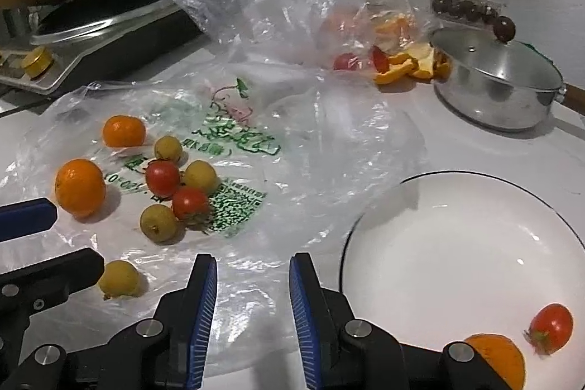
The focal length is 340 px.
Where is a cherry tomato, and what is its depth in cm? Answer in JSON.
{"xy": [162, 174], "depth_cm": 25.7}
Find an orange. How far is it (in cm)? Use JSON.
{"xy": [78, 179], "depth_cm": 23.6}
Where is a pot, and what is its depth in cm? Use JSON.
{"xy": [507, 88], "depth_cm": 25.7}
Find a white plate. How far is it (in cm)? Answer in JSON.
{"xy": [457, 255], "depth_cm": 19.2}
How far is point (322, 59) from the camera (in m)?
0.364
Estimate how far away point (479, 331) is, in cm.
15.0
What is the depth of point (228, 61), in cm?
32.4
